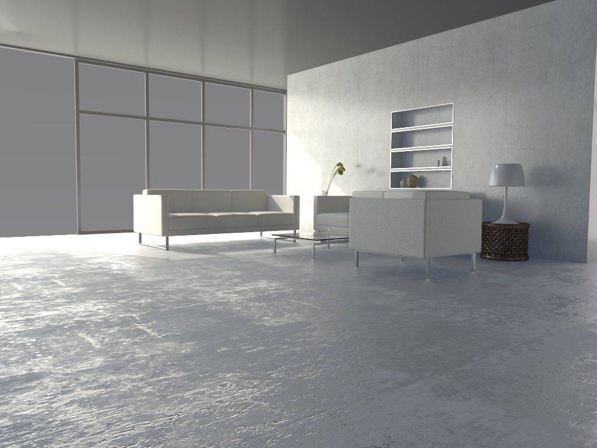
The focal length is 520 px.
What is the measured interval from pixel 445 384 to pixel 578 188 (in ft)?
12.8

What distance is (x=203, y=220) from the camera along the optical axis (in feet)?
18.9

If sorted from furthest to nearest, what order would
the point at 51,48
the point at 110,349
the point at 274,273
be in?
1. the point at 51,48
2. the point at 274,273
3. the point at 110,349

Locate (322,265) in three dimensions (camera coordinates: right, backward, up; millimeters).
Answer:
(211, -4507, -363)

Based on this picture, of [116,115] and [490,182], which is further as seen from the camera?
[116,115]

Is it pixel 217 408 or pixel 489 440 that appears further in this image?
pixel 217 408

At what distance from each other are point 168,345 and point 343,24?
15.2 feet

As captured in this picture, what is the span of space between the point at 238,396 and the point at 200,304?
1.36 m

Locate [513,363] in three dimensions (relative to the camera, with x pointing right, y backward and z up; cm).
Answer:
(82, -196, -53)

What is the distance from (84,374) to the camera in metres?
1.80

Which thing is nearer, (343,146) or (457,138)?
(457,138)

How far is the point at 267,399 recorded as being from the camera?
160 centimetres

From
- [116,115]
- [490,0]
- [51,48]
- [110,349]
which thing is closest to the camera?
[110,349]

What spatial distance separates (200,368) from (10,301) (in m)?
1.69

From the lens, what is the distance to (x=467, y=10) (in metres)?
5.26

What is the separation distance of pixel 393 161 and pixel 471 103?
129 cm

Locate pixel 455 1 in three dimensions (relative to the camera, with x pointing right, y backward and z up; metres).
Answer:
(1.52, -5.03, 2.16)

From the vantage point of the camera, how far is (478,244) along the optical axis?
167 inches

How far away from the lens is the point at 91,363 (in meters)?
1.92

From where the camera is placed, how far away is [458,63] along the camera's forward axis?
5.83 meters

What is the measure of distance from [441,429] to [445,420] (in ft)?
0.19

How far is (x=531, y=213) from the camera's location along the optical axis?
5.23 m

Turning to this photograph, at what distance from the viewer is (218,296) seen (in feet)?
10.4
